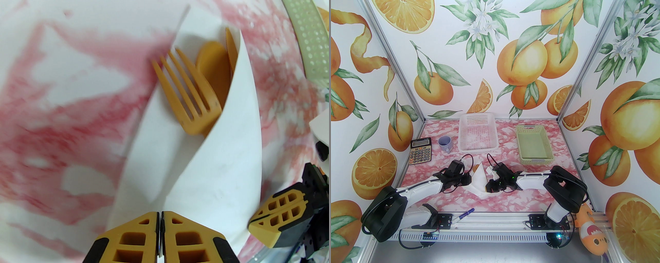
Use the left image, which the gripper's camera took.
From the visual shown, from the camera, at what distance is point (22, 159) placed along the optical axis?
0.065 meters

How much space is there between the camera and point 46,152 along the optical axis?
0.235 ft

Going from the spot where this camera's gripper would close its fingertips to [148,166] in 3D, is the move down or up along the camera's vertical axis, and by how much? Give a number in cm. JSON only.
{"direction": "up", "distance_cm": 2.6}

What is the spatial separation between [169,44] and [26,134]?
95 mm

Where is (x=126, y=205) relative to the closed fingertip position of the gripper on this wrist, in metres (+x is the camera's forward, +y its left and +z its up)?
(0.001, 0.014, 0.003)

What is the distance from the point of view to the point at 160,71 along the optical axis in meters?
0.093

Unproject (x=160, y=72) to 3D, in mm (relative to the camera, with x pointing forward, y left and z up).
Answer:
(92, 0, 33)

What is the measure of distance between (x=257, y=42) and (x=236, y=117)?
9.9 centimetres

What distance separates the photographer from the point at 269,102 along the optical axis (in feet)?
0.494

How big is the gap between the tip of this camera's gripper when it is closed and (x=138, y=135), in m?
0.044

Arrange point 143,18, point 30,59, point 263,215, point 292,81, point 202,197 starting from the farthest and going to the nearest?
point 292,81
point 263,215
point 202,197
point 143,18
point 30,59

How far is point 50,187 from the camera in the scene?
0.240 feet

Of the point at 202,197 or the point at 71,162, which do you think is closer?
the point at 71,162

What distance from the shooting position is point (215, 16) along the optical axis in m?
0.111

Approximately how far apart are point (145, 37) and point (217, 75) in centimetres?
5.2

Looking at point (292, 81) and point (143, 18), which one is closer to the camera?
point (143, 18)

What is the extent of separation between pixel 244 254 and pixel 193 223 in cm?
18.8

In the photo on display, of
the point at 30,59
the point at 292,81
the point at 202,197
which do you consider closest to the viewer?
the point at 30,59

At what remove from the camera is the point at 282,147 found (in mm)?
174

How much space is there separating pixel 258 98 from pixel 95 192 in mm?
152

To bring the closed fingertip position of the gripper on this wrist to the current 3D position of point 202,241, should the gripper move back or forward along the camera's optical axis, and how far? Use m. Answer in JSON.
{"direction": "back", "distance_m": 0.032}

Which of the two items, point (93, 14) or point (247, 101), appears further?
point (247, 101)

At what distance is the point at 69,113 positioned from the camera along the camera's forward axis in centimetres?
7.6

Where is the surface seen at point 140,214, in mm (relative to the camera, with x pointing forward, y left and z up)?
(97, 12, -50)

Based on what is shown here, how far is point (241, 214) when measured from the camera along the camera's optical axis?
5.12 inches

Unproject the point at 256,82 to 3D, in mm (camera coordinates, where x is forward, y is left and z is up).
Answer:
(138, -90, 47)

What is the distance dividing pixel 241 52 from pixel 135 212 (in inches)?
5.27
